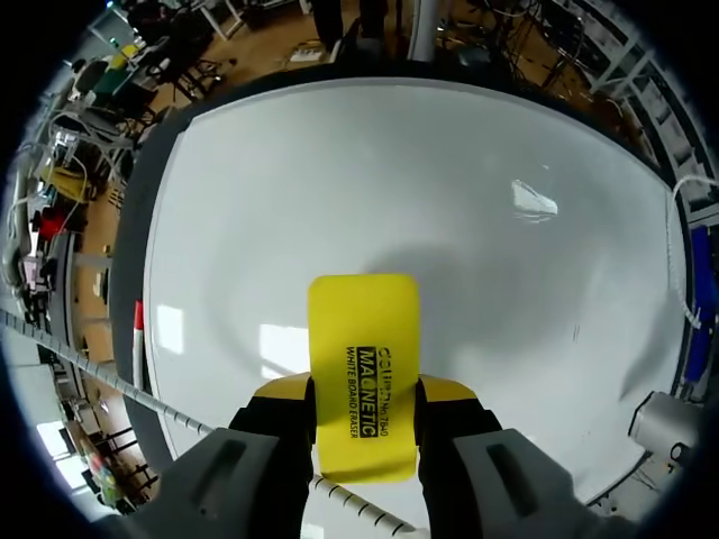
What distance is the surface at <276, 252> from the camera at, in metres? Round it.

0.17 metres

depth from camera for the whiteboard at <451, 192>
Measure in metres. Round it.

0.16 metres

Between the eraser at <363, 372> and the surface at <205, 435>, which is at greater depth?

the surface at <205, 435>

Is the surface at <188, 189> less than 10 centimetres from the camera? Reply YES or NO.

NO

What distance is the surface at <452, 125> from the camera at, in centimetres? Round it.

17 centimetres

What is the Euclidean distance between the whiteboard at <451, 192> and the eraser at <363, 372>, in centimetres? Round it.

14 centimetres

